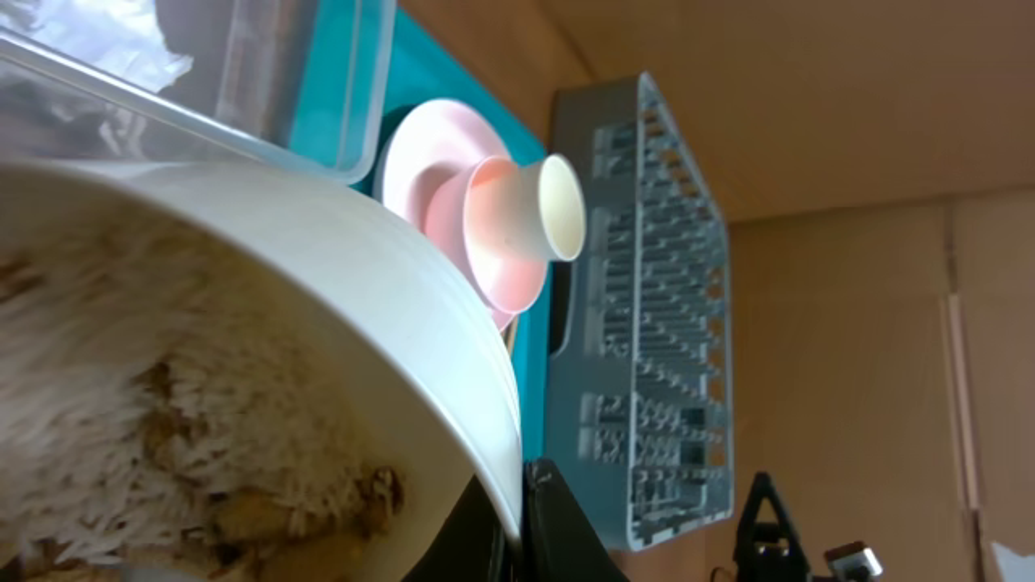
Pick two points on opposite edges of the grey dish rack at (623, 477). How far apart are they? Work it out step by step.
True span ≈ 47.2 cm
Opposite edges: (638, 76), (638, 548)
Apparent span = 548 - 76 = 472 px
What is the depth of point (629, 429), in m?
0.467
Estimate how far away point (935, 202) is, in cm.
103.9
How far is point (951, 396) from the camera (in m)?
0.954
